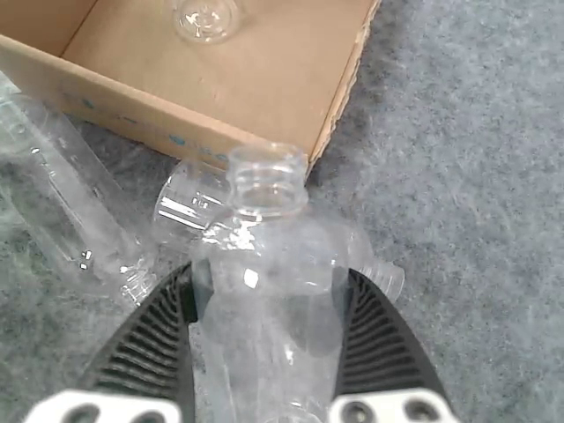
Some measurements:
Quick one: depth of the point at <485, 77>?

Around 24.4 centimeters.

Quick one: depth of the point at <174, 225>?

Around 19.4 centimeters.

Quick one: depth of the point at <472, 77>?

Around 24.3 centimeters.

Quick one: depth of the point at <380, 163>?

Around 22.0 centimeters.

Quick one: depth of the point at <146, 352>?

Around 9.1 centimeters.

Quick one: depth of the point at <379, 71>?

Around 23.9 centimeters.

